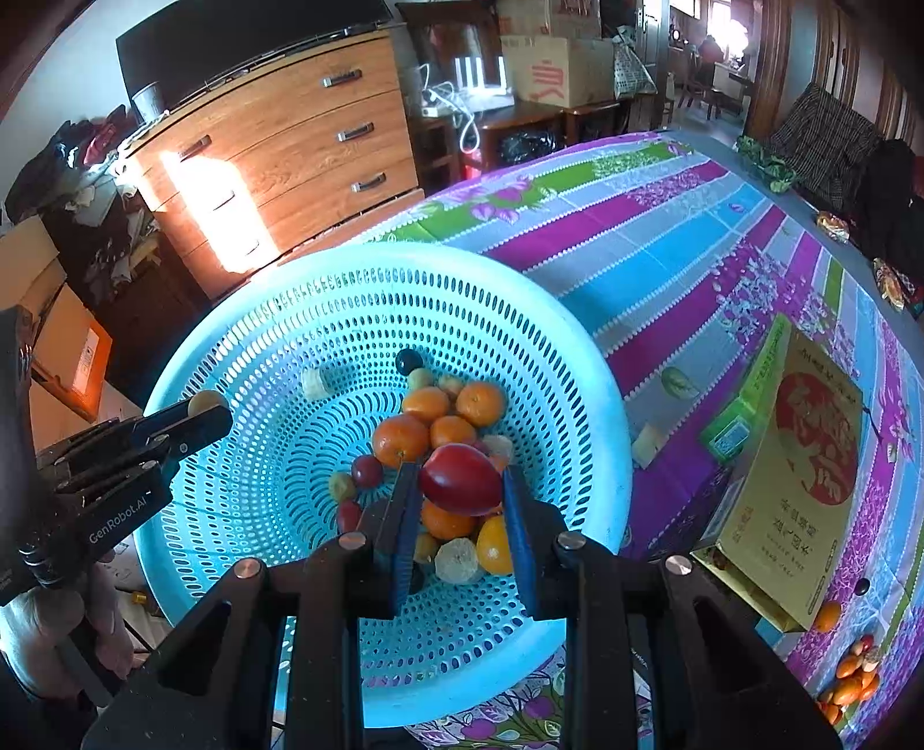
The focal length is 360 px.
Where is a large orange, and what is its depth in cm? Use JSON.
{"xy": [447, 431], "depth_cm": 27.1}
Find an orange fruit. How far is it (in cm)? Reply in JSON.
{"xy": [399, 438], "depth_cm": 26.2}
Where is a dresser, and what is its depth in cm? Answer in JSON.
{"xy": [280, 157], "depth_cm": 70.9}
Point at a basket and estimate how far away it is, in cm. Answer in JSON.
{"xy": [338, 311], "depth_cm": 29.9}
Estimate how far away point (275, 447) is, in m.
0.295
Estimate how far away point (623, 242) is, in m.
0.419
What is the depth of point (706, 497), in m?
0.220
